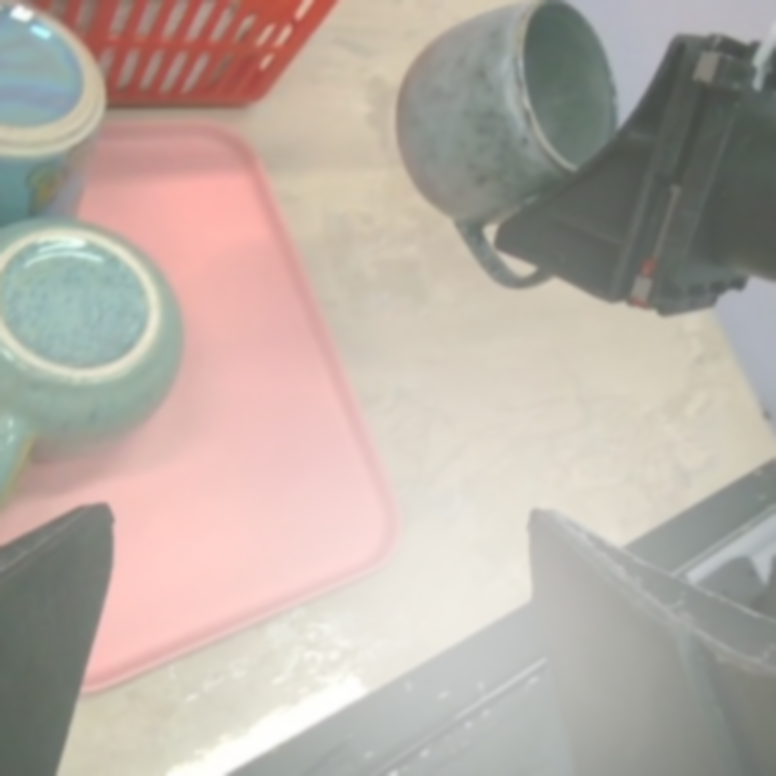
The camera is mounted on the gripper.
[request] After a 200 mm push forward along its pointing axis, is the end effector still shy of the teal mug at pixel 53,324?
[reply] no
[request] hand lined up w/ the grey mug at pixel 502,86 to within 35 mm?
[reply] no
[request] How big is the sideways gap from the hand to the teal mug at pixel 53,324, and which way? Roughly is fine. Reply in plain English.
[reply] The left-right offset of the teal mug at pixel 53,324 with respect to the end effector is 115 mm to the left.
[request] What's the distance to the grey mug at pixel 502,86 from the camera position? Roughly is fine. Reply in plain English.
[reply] Looking through the camera, the grey mug at pixel 502,86 is about 303 mm away.
